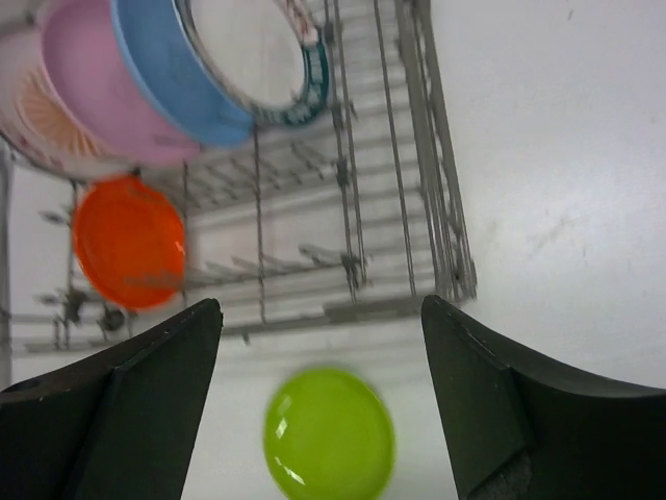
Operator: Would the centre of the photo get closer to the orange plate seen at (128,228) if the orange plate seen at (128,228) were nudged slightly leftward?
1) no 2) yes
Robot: 1
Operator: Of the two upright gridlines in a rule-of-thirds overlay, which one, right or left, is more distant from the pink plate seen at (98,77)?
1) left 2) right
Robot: 2
